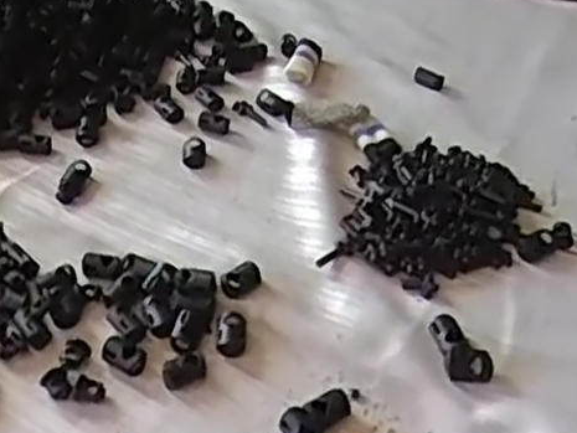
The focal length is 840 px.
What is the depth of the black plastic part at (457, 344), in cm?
37.9
